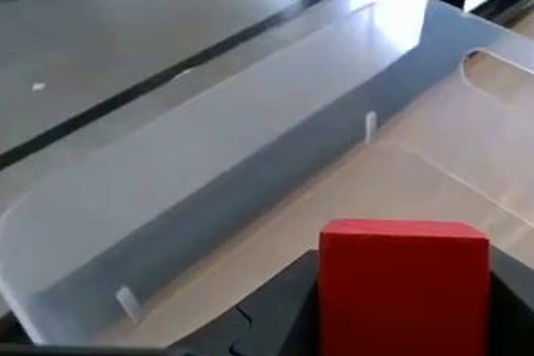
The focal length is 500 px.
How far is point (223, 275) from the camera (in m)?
0.216
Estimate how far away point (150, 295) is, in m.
0.202
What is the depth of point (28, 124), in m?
1.501
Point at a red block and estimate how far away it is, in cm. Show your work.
Location: (403, 284)
Endpoints: (320, 314), (487, 319)
Apparent size = √((487 − 320)² + (319 − 314)²) = 167 px
Physical size ≈ 2.7 cm
Depth = focal length × physical size ÷ apparent size = 500 × 2.7 ÷ 167 = 8.1 cm
